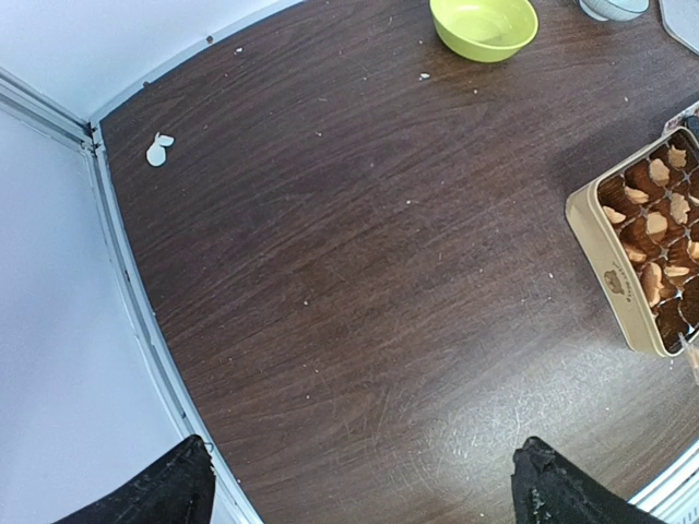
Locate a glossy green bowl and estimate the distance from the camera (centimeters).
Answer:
(483, 24), 33.3 centimeters

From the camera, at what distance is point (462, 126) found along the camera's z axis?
334 mm

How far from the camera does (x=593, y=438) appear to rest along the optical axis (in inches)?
11.74

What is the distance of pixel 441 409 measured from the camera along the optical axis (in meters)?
0.312

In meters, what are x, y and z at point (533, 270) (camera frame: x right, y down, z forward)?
(0.163, -0.003, 0.318)

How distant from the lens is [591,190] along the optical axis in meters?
0.267

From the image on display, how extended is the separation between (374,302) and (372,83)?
0.727ft

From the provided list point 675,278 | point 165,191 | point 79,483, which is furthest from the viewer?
point 165,191

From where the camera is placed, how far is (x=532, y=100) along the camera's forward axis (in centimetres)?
33.3

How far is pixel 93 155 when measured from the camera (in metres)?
0.375

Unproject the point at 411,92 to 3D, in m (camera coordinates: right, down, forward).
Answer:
(0.053, -0.184, 0.340)

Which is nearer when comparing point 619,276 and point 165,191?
point 619,276

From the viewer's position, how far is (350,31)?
0.352 metres

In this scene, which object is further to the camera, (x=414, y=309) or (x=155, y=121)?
(x=155, y=121)

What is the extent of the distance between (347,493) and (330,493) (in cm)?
1.7

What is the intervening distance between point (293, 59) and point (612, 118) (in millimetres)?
366

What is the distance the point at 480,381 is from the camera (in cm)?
31.2

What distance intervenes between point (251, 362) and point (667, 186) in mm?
450
